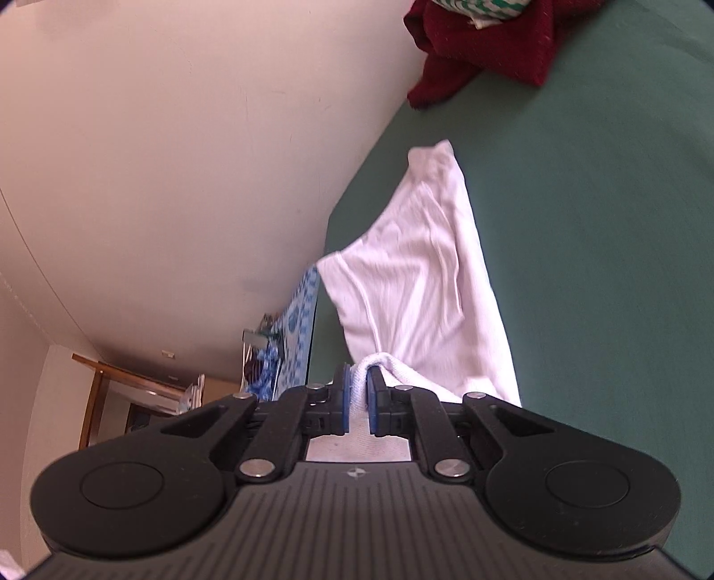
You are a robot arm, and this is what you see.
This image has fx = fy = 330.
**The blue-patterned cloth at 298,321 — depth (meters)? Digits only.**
0.876

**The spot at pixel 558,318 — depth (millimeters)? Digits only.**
190

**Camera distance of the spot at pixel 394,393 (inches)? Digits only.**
4.1

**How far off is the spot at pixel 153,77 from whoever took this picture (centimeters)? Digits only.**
50.0

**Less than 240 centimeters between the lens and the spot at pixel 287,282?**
Yes

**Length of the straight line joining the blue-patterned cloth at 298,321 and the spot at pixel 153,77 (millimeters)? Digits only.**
719

